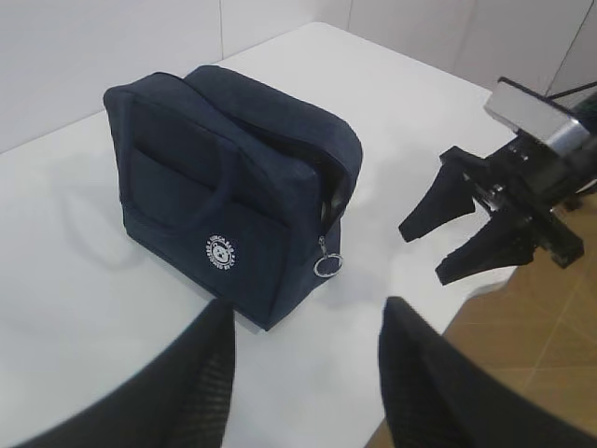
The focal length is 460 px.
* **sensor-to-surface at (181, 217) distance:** 430 mm.
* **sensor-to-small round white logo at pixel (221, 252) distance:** 430 mm.
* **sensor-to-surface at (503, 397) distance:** 75 mm.
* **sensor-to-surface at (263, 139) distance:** 383 mm.
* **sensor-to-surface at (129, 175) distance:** 441 mm.
